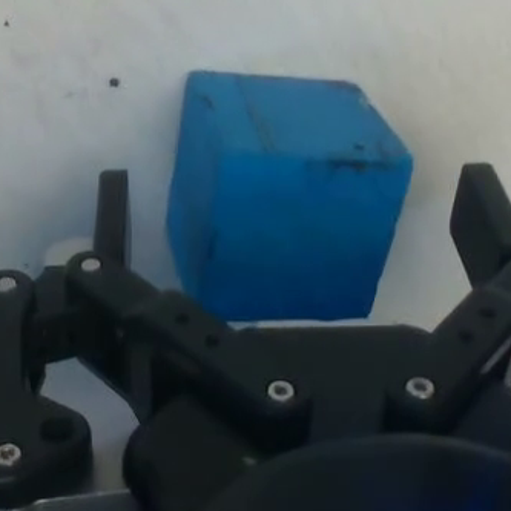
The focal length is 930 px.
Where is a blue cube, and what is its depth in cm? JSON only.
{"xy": [292, 177], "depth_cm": 21.8}
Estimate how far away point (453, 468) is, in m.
0.12
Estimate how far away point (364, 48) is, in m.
0.26
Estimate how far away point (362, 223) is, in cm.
22.9
